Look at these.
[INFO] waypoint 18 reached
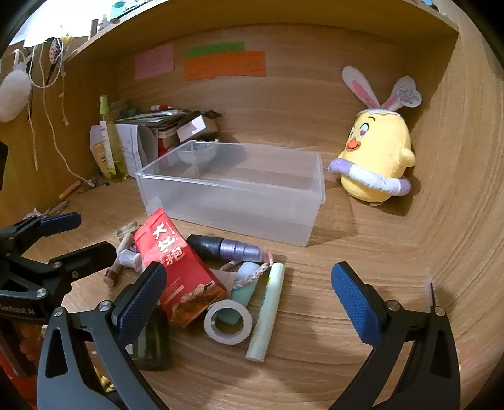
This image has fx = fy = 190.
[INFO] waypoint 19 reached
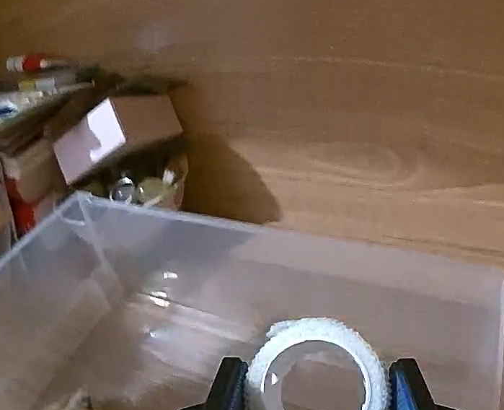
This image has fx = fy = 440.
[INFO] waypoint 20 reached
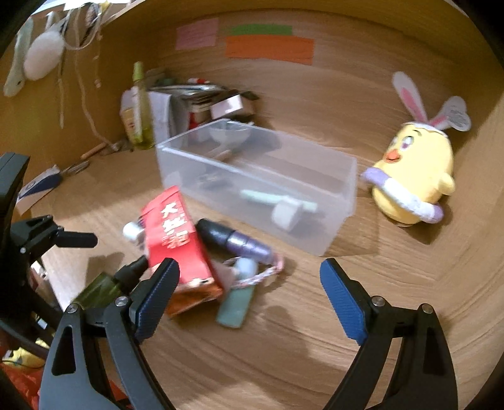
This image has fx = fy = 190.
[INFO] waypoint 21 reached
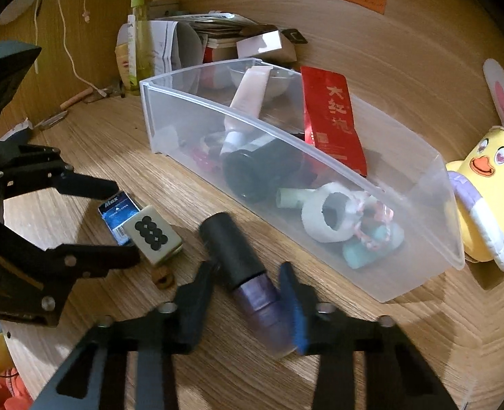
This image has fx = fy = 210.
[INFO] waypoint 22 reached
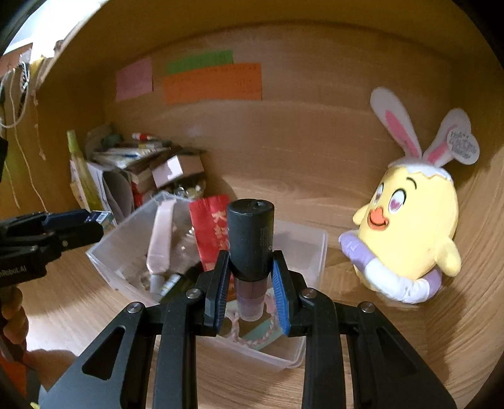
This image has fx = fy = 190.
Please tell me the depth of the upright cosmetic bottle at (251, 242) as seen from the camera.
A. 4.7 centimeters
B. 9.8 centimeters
B
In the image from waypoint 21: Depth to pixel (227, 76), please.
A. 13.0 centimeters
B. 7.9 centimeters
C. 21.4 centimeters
C
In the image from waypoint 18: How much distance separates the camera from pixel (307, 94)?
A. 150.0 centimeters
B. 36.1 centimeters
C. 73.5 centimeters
B
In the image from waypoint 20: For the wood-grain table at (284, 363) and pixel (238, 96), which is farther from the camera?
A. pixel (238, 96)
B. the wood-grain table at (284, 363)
A
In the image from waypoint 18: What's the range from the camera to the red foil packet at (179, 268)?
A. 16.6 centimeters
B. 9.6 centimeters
A
